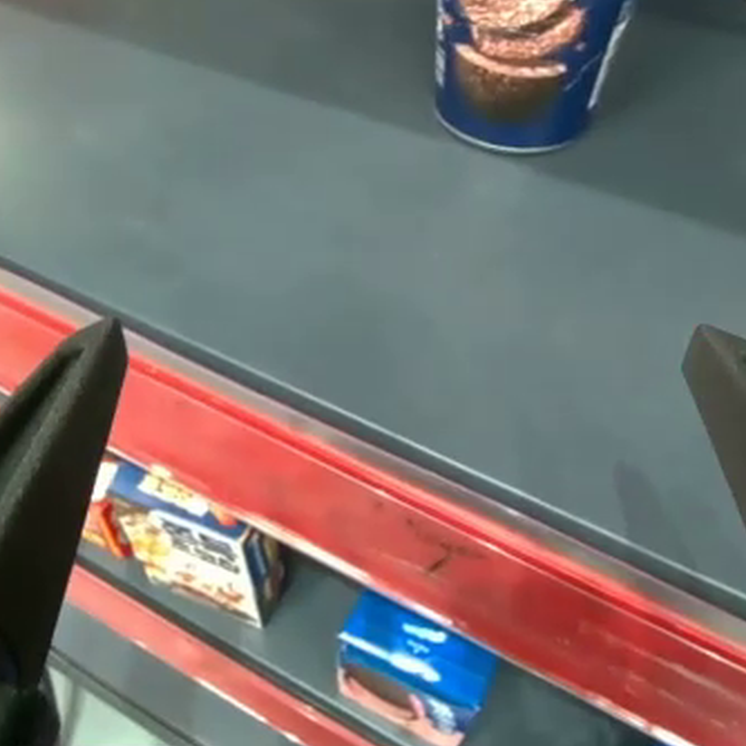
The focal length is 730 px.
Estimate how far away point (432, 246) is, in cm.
24.6
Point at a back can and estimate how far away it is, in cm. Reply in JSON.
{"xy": [532, 21], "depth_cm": 24.1}
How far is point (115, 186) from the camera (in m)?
0.27
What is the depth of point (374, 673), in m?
0.43
